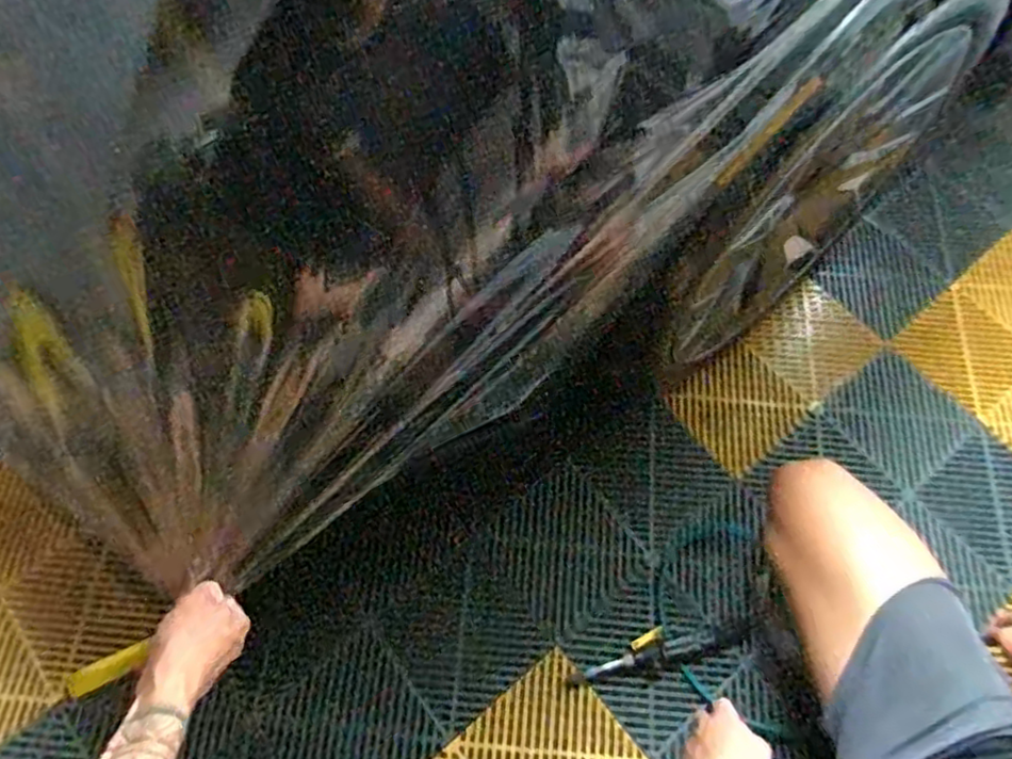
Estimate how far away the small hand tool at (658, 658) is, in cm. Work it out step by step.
Edge pixels: (567, 677), (746, 638)
Actual span across the line of sight ≈ 26.1 cm
Apparent span = √((746 − 567)² + (677 − 638)²) = 183 px
Focal length ≈ 710 px
Depth = focal length × actual span / apparent span = 710 × 26.1 / 183 = 101.3 cm
